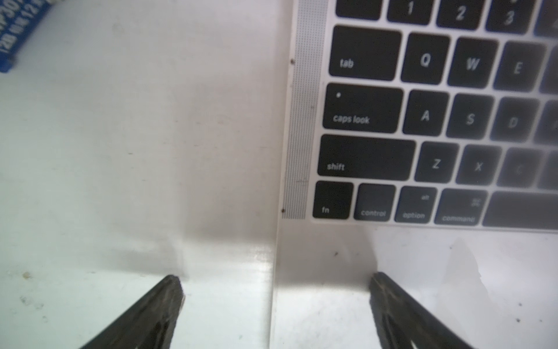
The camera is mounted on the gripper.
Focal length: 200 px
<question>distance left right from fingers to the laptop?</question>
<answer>right 62 mm</answer>
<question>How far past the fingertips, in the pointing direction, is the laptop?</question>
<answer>about 16 mm</answer>
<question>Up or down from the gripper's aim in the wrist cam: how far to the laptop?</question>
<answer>up 59 mm</answer>
